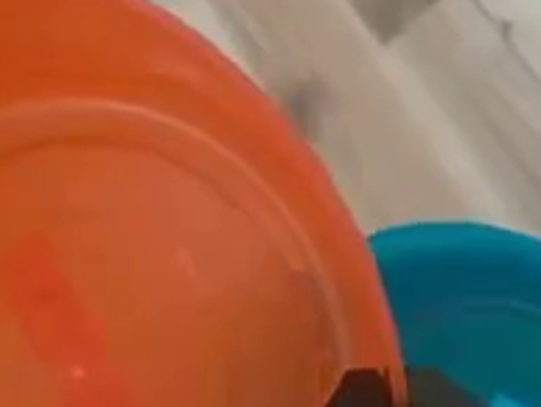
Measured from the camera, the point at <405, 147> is 30.1 cm away.
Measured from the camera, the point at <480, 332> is 21.7 cm away.
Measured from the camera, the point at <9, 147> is 14.4 cm away.
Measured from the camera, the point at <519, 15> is 29.2 cm away.
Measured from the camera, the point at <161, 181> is 14.1 cm away.
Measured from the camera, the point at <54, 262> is 14.6 cm away.
